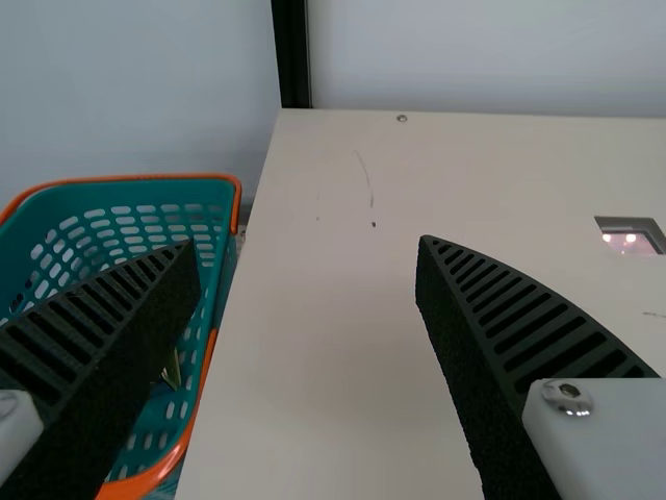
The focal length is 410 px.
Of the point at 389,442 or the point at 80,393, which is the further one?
the point at 389,442

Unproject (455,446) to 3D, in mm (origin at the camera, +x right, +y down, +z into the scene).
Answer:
(82, 137, 272)

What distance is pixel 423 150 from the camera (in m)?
0.497

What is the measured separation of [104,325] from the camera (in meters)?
0.091

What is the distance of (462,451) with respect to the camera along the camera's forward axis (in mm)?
270

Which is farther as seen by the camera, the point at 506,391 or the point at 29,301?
the point at 29,301

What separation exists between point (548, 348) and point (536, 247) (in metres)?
0.347

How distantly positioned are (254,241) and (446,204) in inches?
8.06

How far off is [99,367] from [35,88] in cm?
70.8

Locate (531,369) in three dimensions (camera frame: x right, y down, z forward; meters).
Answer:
(0.038, 0.024, 0.078)

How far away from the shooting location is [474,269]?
109 mm

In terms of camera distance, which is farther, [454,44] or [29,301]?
[454,44]

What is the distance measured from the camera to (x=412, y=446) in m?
0.272

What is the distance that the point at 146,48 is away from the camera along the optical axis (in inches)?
21.95

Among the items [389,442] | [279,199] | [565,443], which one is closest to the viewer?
[565,443]

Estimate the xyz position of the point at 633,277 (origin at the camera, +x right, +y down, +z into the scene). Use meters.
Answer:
(0.275, 0.031, 0.367)

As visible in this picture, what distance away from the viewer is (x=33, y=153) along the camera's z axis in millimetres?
693

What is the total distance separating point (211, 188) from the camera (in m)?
0.539

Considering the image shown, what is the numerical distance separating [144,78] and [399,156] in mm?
394

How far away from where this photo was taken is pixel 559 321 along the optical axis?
0.086 meters

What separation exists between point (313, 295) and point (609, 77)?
0.520 m

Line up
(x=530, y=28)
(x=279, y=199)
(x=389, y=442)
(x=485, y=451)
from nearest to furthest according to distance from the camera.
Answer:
(x=485, y=451) → (x=389, y=442) → (x=279, y=199) → (x=530, y=28)

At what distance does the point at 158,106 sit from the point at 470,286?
63.9 cm
